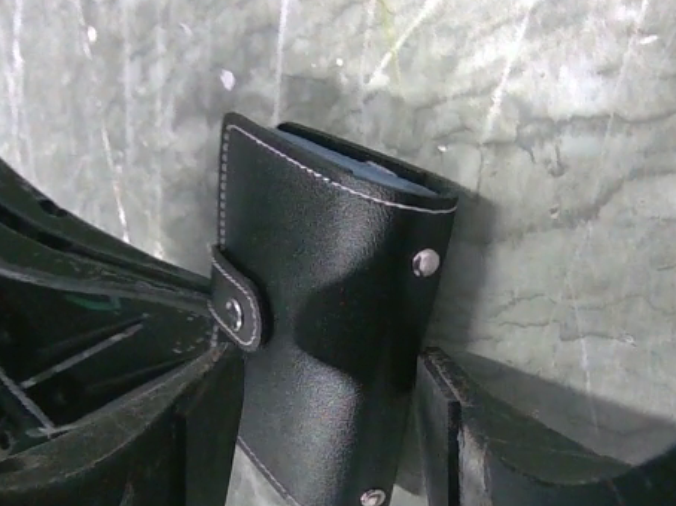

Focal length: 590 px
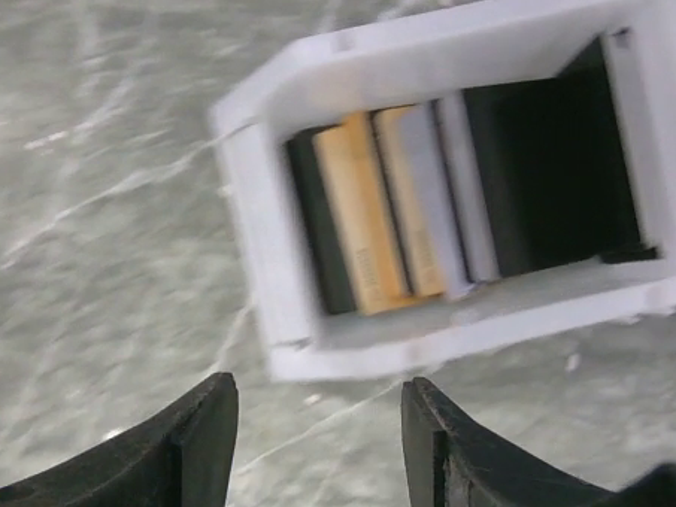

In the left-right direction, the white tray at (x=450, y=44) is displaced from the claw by 4.2 centimeters to the right.
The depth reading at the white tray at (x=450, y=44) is 21.3 centimeters.
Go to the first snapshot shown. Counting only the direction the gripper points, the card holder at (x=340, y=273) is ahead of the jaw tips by 0.6 centimeters.
